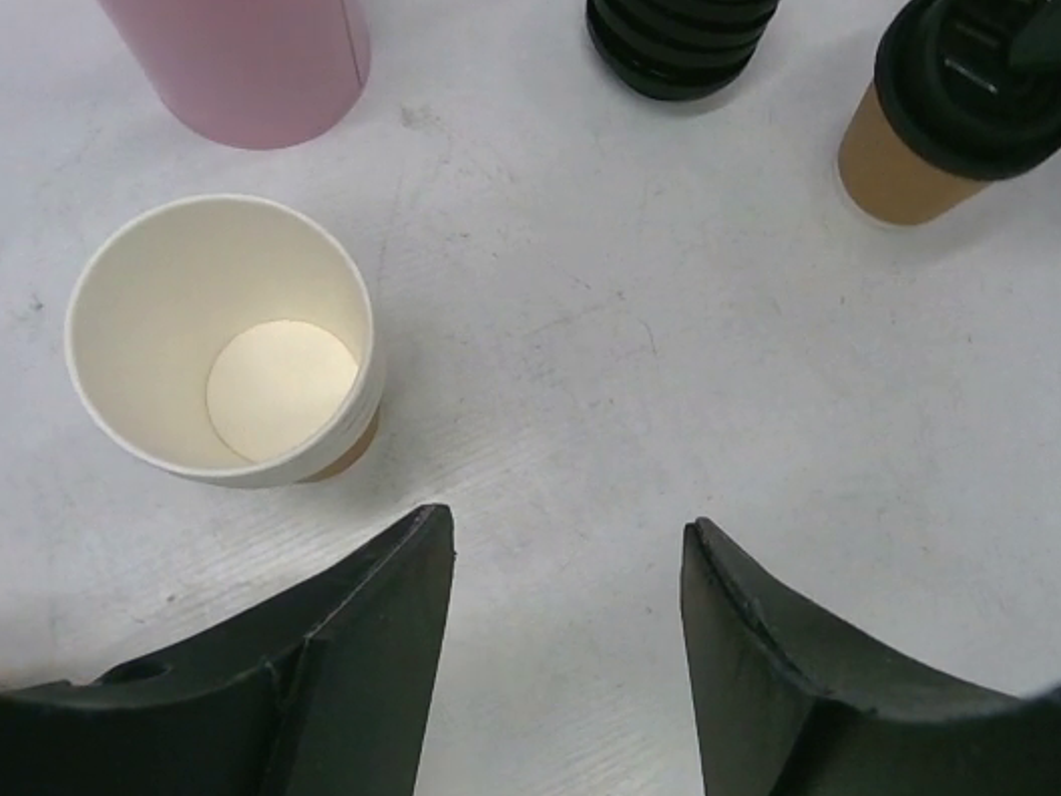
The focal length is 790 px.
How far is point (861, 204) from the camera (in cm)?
40.8
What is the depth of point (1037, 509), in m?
0.401
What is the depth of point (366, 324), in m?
0.242
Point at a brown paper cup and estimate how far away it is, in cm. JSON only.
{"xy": [897, 187], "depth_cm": 37.4}
